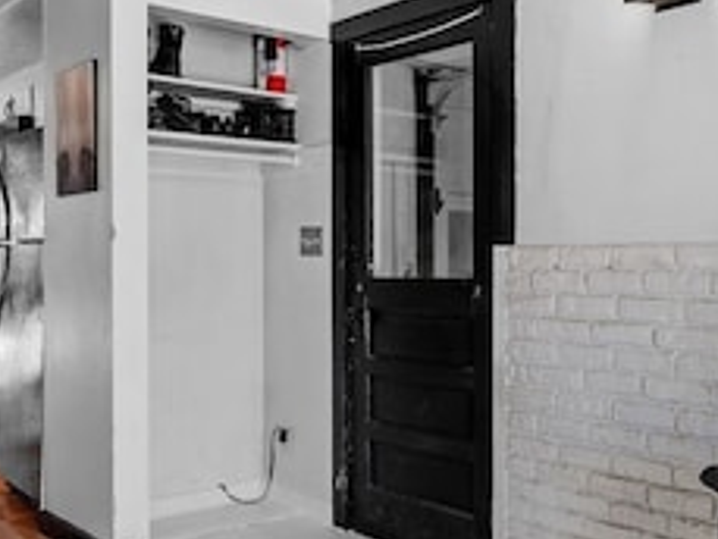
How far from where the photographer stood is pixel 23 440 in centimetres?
471

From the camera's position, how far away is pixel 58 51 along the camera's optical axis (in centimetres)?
413

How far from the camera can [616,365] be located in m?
3.04

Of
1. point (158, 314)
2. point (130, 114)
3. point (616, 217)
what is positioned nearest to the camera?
point (616, 217)

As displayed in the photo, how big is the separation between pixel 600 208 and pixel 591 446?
0.79 metres

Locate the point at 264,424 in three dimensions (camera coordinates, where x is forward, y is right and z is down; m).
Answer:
(4.76, -0.46, 0.78)

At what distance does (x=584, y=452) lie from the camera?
10.3 ft

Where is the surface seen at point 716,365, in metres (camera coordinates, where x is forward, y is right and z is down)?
(2.74, 1.06, 0.28)

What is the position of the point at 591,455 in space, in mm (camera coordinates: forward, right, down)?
(3129, 779, 622)

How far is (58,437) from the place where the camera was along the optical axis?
419 centimetres

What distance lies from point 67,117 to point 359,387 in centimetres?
170

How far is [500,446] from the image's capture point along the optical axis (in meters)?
3.49

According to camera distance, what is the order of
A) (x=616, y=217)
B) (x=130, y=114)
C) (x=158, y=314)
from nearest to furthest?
1. (x=616, y=217)
2. (x=130, y=114)
3. (x=158, y=314)

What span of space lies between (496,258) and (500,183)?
0.91 ft

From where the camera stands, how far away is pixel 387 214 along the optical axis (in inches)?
162

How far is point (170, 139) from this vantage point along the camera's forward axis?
13.6 feet

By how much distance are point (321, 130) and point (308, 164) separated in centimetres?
19

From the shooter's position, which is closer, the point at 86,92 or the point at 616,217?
the point at 616,217

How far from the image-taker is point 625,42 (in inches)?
119

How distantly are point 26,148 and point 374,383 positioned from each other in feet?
7.15

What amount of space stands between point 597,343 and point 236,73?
7.67 ft

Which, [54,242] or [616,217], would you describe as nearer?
[616,217]

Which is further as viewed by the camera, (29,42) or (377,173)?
(29,42)
